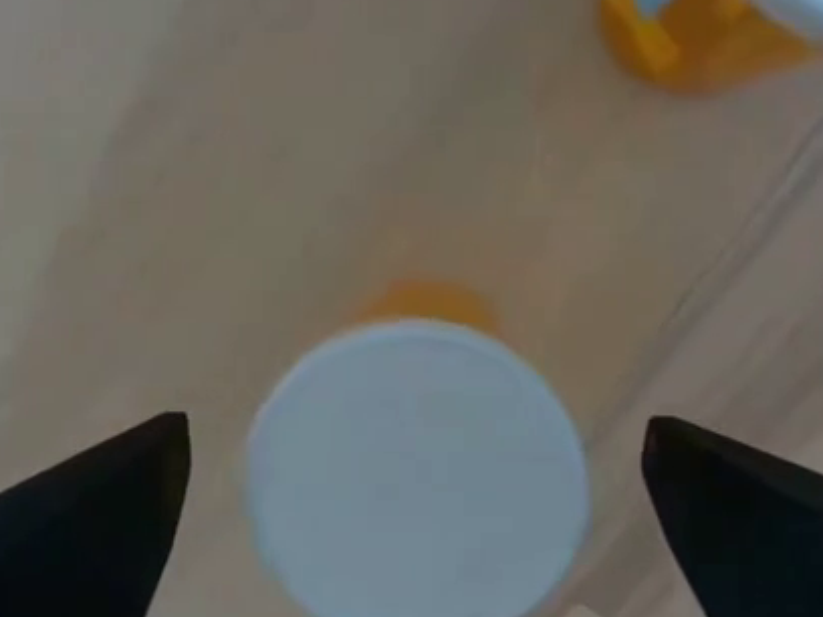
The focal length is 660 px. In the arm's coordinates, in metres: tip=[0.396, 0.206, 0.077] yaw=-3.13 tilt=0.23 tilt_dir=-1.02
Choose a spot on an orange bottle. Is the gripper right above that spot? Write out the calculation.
Orange bottle: pixel (416, 470)
Where the gripper would land: (432, 451)
Offset right in the image ≈ -0.001 m
Offset up in the image ≈ 0.008 m (as if seen from straight overhead; perspective puts the point's pixel below the landing spot)
Image right, in the arm's axes = (cos(yaw), sin(yaw)) = (cos(-3.13), sin(-3.13)) = (-1.000, -0.012)
Image up, in the arm's axes = (-sin(yaw), cos(yaw)) = (0.012, -1.000)
Move = offset right × image right + offset up × image up = -0.001 × (-1.000, -0.012) + 0.008 × (0.012, -1.000) = (0.001, -0.008) m
Target = tip + move = (0.396, 0.206) + (0.001, -0.008) = (0.397, 0.198) m
Distance to move = √(0.001² + (-0.008)²) = 0.008 m
Lined up (within 0.02 m)? 0.008 < 0.02, so yes
